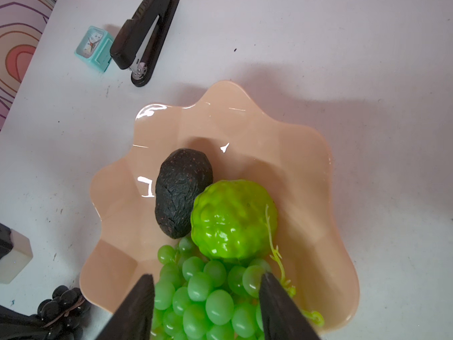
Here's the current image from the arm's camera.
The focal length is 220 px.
Q1. After a vertical flip (top swapped with bottom), which half of the image would the part of the fruit bowl at column 297, row 152 be in, left or right?
A1. right

Q2. Which side edge of the image, left or right, would the fruit bowl at column 297, row 152 reach first if pushed sideways along the shortest route out?
A2. right

